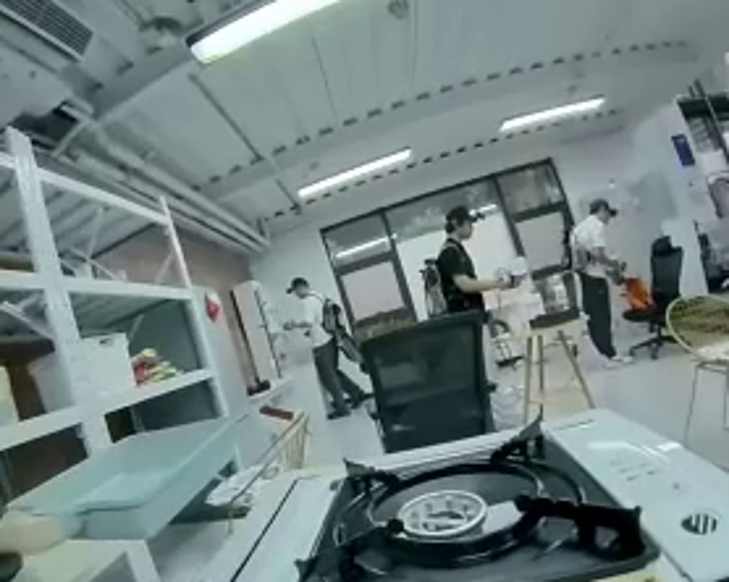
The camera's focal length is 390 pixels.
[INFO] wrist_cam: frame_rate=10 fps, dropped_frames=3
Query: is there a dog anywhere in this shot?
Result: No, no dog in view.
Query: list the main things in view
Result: Gas stove, office chairs, white shelves, blue-green tray, people, stool, windows, ceiling lights
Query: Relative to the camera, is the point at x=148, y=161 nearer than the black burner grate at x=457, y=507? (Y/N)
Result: N
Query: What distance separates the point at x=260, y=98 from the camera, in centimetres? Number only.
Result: 295.2
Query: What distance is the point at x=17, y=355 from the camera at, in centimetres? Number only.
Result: 113.4
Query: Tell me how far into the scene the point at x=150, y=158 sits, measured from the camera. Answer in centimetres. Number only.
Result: 275.4
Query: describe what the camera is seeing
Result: A portable gas stove sits up close in a bright workshop-like room, with white shelving on the left and three people in caps standing further back.
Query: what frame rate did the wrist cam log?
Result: 10 fps
